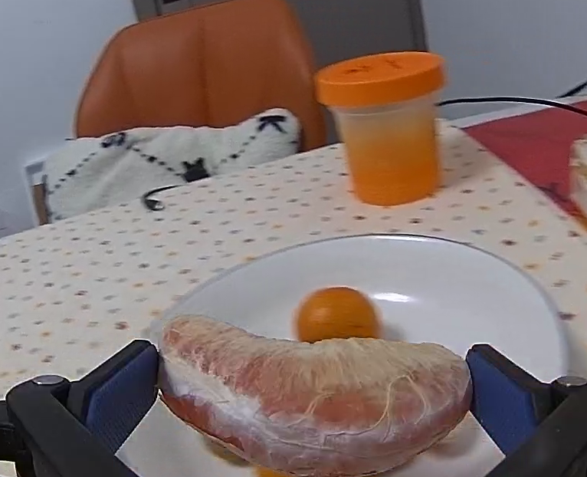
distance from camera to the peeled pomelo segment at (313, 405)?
I'd say 11.2 centimetres.

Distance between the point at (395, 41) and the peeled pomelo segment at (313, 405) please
About 179.0 centimetres.

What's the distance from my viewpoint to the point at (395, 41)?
Close to 174.4 centimetres.

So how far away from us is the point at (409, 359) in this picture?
12.5 centimetres from the camera.

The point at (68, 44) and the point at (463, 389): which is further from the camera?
The point at (68, 44) is the farther one.

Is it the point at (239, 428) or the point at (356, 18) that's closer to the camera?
The point at (239, 428), I think.

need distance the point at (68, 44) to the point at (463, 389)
It's about 173.7 centimetres.

